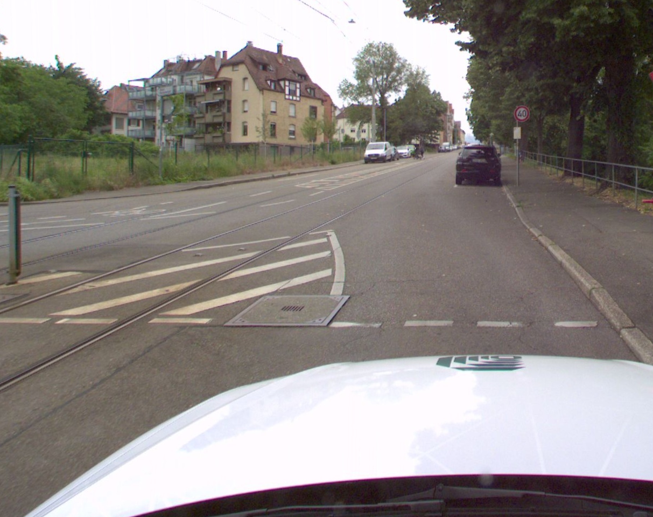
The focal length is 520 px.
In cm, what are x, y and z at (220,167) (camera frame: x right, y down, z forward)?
(-472, -432, 2672)

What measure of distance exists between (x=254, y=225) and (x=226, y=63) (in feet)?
232

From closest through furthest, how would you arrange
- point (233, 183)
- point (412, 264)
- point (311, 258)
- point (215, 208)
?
point (412, 264), point (311, 258), point (215, 208), point (233, 183)

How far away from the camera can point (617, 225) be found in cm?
806

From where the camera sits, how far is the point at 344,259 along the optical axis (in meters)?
7.32

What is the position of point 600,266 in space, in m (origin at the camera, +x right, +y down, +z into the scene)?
(3.12, 0.17, 5.57)

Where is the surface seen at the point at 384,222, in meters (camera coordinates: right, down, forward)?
(1.18, -0.67, 10.57)

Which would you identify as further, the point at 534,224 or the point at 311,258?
the point at 534,224

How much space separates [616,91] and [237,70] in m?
68.5

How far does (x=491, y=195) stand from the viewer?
51.0ft

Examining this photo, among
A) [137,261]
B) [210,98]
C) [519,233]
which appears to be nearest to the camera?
[137,261]

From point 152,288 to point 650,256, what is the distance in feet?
18.8

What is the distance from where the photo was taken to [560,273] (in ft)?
19.2

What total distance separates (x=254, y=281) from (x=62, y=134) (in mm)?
65716

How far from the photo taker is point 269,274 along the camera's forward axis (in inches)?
270

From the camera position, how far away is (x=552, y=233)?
800cm

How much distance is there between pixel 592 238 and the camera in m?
7.18

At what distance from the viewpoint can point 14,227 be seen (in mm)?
12180

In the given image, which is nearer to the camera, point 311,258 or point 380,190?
point 311,258

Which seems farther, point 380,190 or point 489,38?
point 380,190

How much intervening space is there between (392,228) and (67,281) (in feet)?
15.9

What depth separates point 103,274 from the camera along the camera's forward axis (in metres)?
7.40

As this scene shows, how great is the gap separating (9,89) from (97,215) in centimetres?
6698
